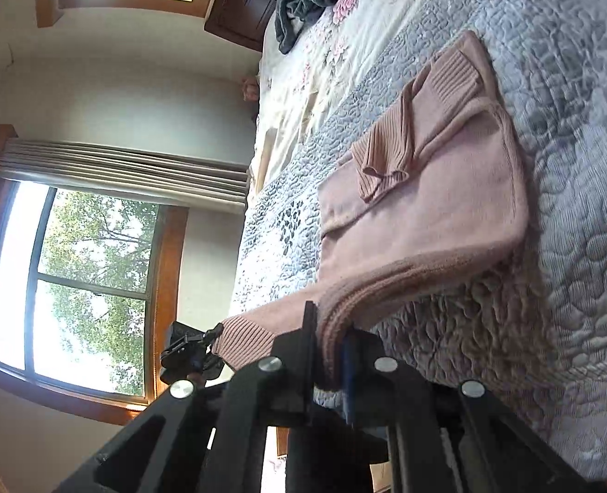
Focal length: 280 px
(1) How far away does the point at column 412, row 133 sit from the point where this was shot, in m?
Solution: Roughly 0.40 meters from the viewpoint.
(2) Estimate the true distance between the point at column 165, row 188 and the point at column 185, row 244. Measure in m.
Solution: roughly 0.38 meters
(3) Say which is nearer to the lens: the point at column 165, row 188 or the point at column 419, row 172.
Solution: The point at column 419, row 172 is closer to the camera.
